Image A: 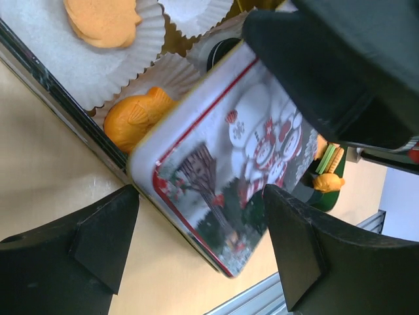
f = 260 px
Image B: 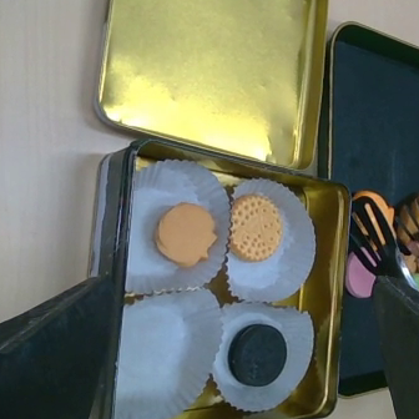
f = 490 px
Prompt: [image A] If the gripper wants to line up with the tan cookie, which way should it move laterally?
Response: left

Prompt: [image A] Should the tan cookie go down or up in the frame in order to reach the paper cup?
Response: down

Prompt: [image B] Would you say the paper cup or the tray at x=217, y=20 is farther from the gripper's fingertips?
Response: tray

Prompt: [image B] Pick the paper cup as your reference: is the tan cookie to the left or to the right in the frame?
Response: right

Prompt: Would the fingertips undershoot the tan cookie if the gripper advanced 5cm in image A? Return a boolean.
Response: True

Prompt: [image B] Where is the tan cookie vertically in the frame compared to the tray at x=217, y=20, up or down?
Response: down

